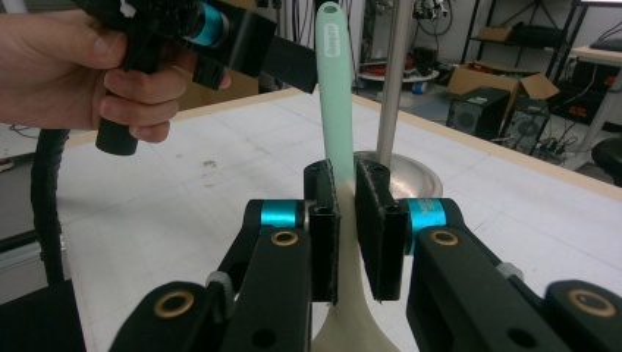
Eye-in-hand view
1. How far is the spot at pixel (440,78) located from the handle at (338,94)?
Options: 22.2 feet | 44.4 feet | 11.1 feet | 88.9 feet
11.1 feet
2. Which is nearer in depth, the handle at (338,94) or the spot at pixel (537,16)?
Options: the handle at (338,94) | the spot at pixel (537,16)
the handle at (338,94)
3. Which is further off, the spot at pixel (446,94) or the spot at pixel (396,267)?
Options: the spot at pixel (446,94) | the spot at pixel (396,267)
the spot at pixel (446,94)
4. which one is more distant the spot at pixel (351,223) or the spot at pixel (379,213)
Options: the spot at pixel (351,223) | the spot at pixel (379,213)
the spot at pixel (351,223)
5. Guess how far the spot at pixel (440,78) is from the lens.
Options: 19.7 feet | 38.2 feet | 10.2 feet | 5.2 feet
10.2 feet
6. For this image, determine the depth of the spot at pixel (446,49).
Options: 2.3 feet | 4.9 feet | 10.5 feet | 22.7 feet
10.5 feet
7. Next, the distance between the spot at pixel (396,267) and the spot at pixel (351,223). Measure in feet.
0.1 feet
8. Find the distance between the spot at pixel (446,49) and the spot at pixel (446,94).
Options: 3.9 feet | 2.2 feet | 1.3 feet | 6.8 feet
2.2 feet
